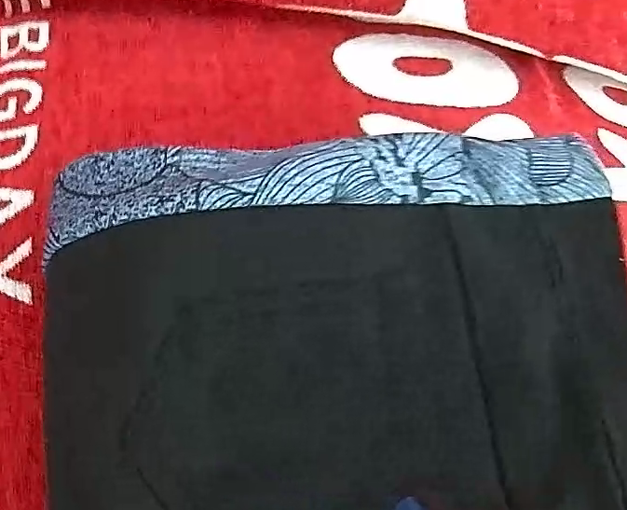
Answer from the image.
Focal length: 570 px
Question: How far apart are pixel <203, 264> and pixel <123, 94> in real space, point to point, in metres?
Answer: Approximately 0.159 m

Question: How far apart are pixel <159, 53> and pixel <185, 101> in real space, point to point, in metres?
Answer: Approximately 0.041 m

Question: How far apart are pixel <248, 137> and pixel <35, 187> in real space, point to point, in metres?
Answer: Approximately 0.121 m

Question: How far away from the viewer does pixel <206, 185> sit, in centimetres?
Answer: Approximately 21.8 cm

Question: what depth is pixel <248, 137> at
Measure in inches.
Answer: Approximately 12.7 in

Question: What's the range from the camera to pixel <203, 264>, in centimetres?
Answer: Approximately 21.1 cm

